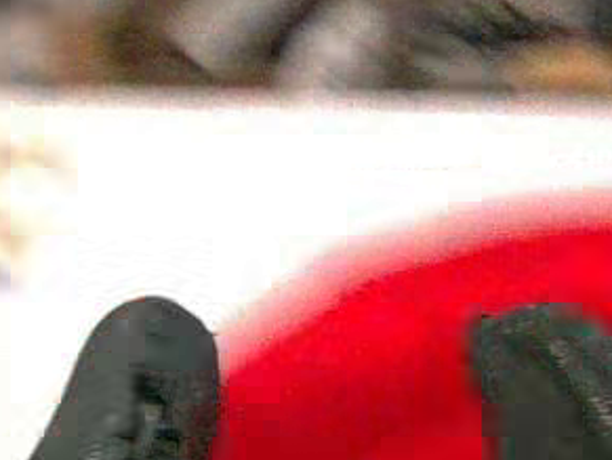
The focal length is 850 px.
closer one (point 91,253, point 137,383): point 137,383
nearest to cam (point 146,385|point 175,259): point 146,385
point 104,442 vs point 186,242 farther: point 186,242
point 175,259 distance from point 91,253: 2.2 inches
